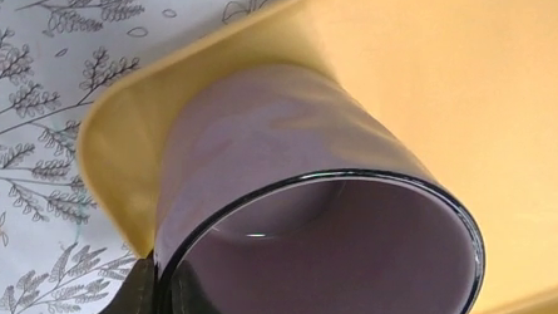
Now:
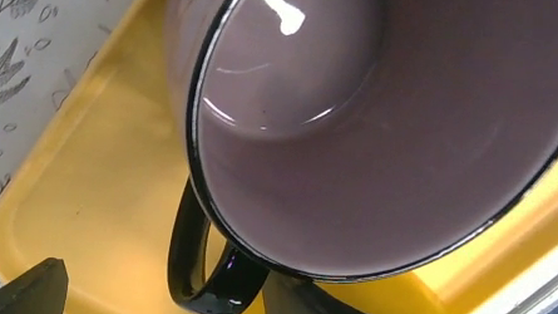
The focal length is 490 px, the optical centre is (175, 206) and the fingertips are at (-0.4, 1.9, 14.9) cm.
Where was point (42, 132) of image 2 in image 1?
[197, 37]
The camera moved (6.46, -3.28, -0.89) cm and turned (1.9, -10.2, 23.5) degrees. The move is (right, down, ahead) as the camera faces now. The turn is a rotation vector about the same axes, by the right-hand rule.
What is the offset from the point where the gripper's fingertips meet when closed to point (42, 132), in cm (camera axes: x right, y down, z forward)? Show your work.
In image 1: (197, 37)
Lens distortion: small
Corrected for the turn = (197, 37) rotated by (-1.9, 10.2, -23.5) degrees = (216, 40)
Disparity in x = 216 - 42 = 174 px
Pixels from centre = 216 - 175 = 41 px
Depth = (focal length * move right - pixels from centre * move ahead) / disparity = (490 * 6.46 - 41 * (-0.89)) / 174 = (3165.4 - (-36.49)) / 174 = 3201.89 / 174 = 18.4 cm
Right of the camera = (x - centre x) * depth / focal length = (42 - 175) * 18.4 / 490 = -5.0 cm
Down from the camera = (y - centre y) * depth / focal length = (132 - 206) * 18.4 / 490 = -2.8 cm
From the fingertips = (right, down, depth) - fingertips = (-5.0, -2.8, 18.4) - (-0.4, 1.9, 14.9) = (-4.6, -4.7, 3.5) cm
Is that point where the fingertips would close? no
